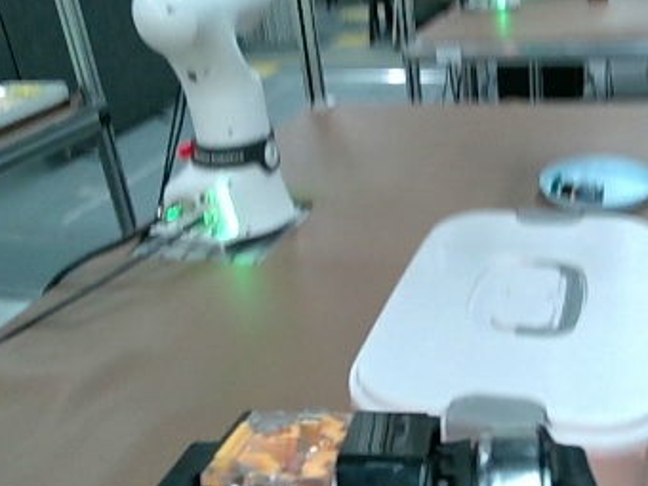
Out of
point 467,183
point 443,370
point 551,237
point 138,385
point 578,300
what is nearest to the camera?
point 443,370

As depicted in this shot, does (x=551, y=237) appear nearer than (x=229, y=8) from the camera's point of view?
Yes

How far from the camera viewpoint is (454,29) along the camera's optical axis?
8.004ft

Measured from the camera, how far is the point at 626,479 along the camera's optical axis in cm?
47.8

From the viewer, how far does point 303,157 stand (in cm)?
146.0

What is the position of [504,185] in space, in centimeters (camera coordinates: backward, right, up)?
(-120.5, 30.2, 9.6)

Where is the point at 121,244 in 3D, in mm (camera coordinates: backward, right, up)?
(-1183, -303, -1)

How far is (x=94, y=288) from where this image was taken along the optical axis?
107.1 centimetres

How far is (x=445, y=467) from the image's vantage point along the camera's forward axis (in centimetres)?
14.3

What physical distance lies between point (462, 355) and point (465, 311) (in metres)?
0.060

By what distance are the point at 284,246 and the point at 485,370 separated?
2.016 feet

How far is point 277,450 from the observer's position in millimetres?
147

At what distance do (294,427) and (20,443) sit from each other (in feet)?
2.357

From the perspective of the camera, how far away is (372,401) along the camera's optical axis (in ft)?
1.719

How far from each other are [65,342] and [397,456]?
880 millimetres

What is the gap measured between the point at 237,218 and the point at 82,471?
472 mm

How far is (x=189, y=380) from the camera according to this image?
84.3 centimetres

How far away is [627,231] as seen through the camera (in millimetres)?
682

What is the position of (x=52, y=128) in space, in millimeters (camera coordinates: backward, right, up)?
(-1895, -649, 280)

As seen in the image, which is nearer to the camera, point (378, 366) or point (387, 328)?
point (378, 366)

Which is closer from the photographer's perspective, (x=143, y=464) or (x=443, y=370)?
(x=443, y=370)

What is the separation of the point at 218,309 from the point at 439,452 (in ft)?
2.754

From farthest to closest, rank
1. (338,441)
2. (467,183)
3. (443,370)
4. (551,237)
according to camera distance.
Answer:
1. (467,183)
2. (551,237)
3. (443,370)
4. (338,441)
